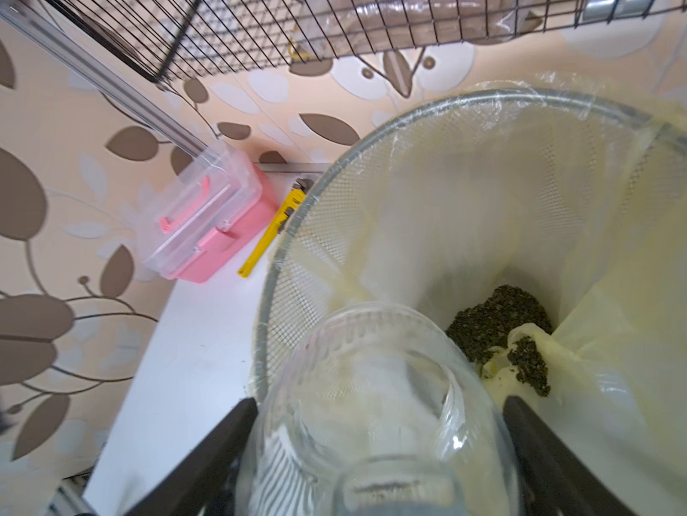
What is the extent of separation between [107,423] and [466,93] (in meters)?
0.986

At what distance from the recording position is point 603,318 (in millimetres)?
162

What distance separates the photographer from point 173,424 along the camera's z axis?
0.615 m

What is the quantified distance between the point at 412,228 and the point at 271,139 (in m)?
0.486

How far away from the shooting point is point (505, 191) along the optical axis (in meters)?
0.228

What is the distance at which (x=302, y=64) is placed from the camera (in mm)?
432

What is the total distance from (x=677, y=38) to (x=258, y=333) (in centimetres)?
44.1

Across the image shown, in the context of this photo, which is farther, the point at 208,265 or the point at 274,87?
the point at 208,265

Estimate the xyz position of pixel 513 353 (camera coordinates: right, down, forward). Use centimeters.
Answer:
(15.3, 8.0, 24.3)

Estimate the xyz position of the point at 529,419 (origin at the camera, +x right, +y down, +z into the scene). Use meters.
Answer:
(0.053, 0.043, 0.076)

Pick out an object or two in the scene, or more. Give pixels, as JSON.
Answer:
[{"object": "clear jar", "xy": [373, 394]}]

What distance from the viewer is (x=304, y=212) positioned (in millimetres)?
222

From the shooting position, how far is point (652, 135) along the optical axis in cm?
12.5

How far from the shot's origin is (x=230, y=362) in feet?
1.936

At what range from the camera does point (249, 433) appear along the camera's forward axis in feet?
0.303

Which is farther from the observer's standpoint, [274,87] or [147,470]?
[147,470]

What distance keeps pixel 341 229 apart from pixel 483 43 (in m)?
0.265
